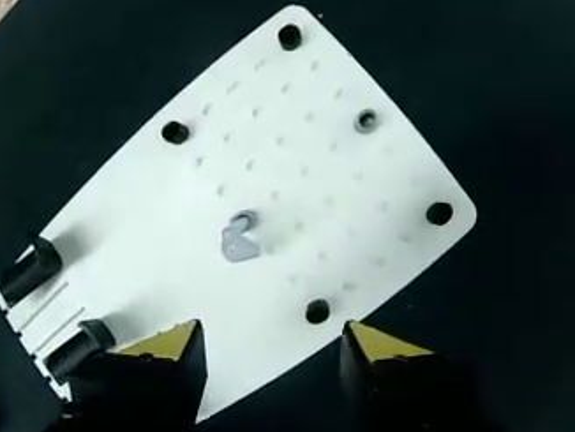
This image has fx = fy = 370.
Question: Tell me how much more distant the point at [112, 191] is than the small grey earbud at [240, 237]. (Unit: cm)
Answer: 3.7

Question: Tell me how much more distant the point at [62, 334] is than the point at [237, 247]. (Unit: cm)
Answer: 5.0

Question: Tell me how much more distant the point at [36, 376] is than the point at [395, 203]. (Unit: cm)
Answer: 4.2

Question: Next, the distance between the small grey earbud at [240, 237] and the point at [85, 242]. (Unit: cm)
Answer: 11.1

